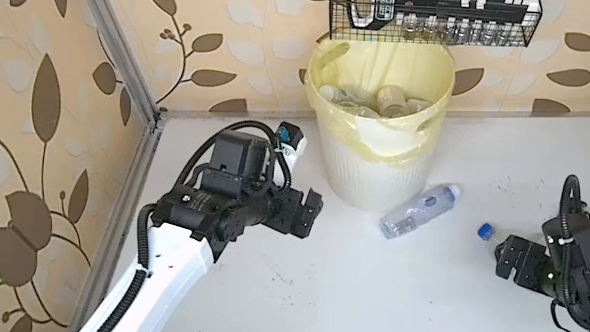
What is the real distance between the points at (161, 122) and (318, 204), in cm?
70.1
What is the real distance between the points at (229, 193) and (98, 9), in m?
0.663
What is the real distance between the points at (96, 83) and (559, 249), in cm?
93.6
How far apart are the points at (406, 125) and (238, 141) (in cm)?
32.2
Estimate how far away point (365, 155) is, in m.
0.882
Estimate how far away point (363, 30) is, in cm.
89.8
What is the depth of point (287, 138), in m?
0.694
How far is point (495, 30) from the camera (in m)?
0.880
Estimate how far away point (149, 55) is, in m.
1.138
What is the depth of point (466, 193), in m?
1.069
